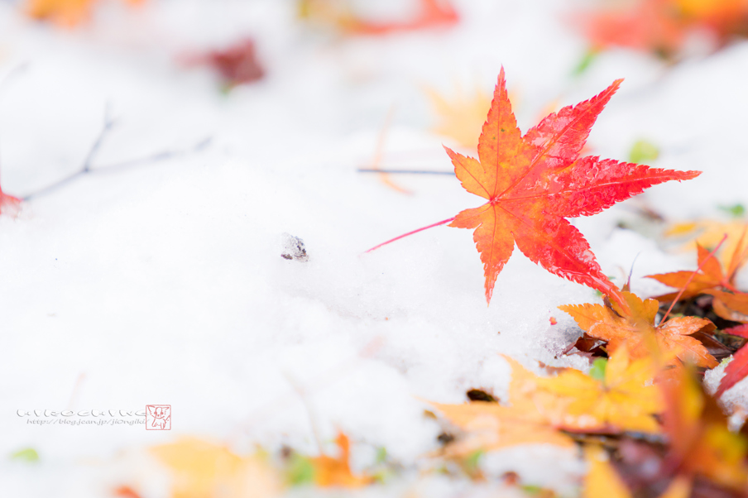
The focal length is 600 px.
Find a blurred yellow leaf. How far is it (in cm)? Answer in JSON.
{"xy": [504, 418], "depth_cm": 12.3}
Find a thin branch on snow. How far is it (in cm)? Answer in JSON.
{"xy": [112, 167], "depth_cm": 19.4}
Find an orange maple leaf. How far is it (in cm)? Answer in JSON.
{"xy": [543, 188], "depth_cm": 14.2}
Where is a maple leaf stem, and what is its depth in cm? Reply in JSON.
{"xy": [692, 279], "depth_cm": 15.7}
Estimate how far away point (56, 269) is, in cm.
15.0
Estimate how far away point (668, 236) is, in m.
0.196
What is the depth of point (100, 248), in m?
0.151
